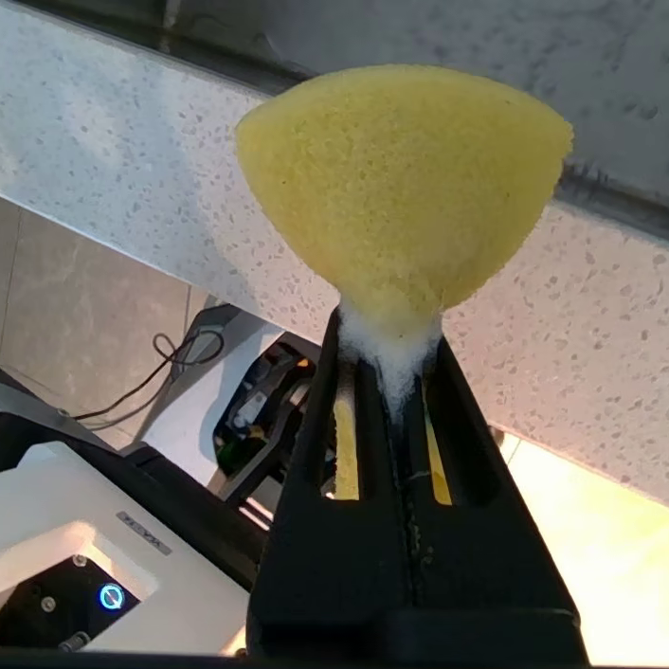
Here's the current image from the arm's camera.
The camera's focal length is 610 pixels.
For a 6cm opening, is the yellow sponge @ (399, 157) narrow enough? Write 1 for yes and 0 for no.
1
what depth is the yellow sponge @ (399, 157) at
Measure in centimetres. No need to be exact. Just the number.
10
